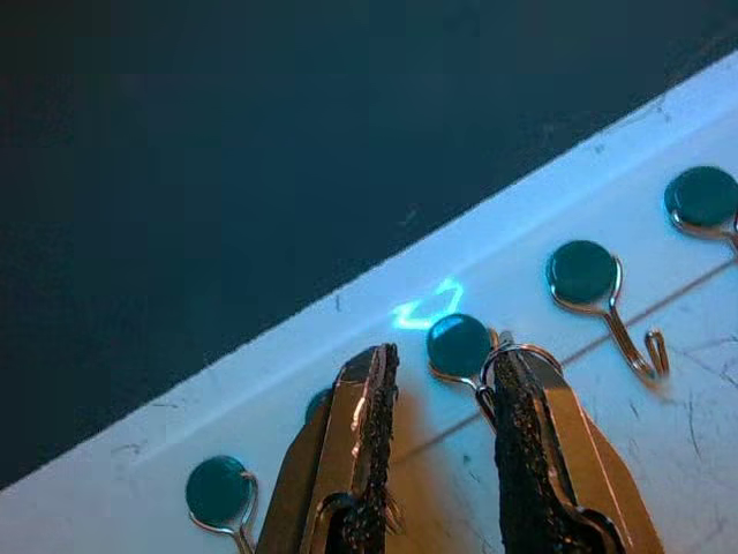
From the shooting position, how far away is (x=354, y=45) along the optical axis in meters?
0.178

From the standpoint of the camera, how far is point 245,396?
0.154 m

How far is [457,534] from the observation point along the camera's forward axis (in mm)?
135

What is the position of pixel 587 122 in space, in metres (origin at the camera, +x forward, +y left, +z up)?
(0.158, -0.072, 0.051)

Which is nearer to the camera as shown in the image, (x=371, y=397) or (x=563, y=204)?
(x=371, y=397)

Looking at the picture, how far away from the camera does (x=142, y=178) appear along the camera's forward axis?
0.587 feet

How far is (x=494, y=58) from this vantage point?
16.8cm

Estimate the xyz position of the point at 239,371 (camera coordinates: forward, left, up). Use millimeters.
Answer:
(156, 44, -32)

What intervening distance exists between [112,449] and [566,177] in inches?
6.94

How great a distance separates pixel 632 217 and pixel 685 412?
59 mm

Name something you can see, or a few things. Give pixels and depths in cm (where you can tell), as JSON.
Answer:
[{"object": "hook", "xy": [461, 349], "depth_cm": 14.3}, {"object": "key ring", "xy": [516, 359]}]

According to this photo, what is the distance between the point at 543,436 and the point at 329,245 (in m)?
0.103

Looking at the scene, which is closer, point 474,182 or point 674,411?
point 674,411

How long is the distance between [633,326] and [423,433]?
0.071m

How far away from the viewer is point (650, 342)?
139 mm

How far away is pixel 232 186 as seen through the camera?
0.173 m

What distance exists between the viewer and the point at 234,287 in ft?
0.537

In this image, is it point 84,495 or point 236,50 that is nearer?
point 84,495
